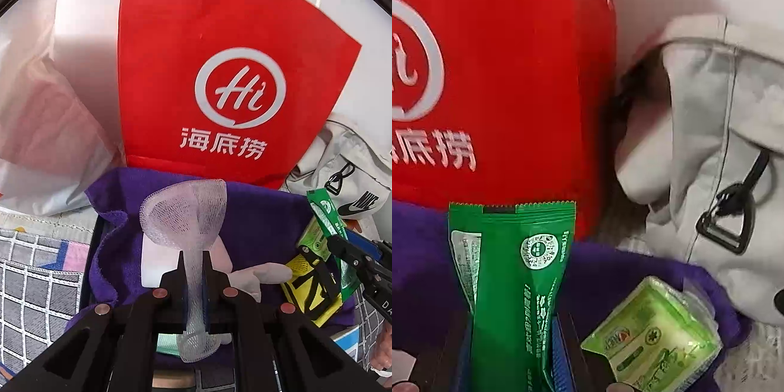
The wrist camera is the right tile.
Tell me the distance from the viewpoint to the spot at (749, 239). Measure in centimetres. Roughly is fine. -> 19cm
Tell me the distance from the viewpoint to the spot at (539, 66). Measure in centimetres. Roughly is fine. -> 17cm
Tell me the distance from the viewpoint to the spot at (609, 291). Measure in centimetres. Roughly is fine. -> 23cm
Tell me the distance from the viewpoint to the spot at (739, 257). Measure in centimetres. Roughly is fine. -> 20cm
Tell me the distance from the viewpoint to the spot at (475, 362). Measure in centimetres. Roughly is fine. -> 10cm
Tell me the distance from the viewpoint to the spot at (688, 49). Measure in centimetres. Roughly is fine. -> 18cm
